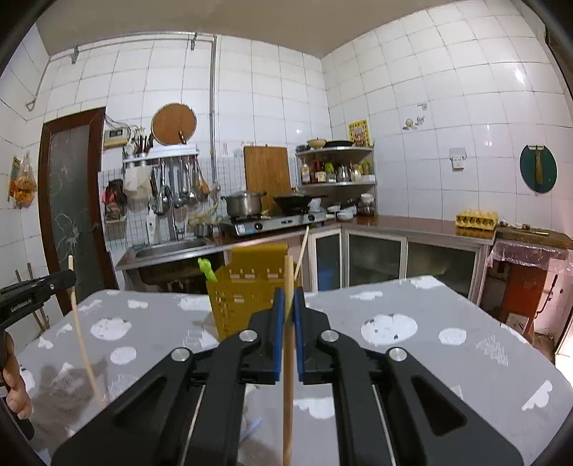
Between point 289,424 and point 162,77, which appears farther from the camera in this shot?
point 162,77

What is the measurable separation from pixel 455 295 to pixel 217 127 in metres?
1.877

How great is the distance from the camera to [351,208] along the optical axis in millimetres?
2040

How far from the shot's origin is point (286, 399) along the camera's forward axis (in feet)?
0.329

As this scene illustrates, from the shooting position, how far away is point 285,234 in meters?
1.390

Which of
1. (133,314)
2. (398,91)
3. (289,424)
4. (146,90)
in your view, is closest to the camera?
(289,424)

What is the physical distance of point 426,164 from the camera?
1481 mm

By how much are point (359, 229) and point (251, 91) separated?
1.566 meters

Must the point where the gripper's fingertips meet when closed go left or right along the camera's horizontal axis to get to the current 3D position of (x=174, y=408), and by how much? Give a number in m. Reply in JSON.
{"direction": "left", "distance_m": 0.031}

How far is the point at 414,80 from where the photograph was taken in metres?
1.315

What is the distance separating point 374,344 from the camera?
320mm

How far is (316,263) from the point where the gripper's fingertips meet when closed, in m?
1.478

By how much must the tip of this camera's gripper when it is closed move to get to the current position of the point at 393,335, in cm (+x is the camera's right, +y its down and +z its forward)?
(19.0, 14.2, 20.5)

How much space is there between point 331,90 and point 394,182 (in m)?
1.340

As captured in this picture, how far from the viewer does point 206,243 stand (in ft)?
4.153

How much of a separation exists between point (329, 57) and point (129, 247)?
287.0 centimetres

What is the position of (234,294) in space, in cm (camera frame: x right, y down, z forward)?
(-8.5, 9.5, 33.7)

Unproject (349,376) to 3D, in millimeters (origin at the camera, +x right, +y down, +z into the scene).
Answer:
(18, 40, 52)

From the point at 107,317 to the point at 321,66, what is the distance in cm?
302.1

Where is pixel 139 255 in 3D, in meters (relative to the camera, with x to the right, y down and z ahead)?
(-0.859, 0.117, 1.070)

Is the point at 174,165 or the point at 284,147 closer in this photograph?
the point at 174,165

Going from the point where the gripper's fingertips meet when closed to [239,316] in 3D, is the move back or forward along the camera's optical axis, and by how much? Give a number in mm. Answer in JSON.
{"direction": "forward", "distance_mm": 215}

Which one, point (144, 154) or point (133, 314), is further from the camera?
point (144, 154)

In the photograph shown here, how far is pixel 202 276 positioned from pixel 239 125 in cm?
129.2

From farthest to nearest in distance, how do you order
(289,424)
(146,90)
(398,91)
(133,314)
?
(398,91)
(146,90)
(133,314)
(289,424)

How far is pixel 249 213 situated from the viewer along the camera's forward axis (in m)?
1.445

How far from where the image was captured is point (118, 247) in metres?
1.298
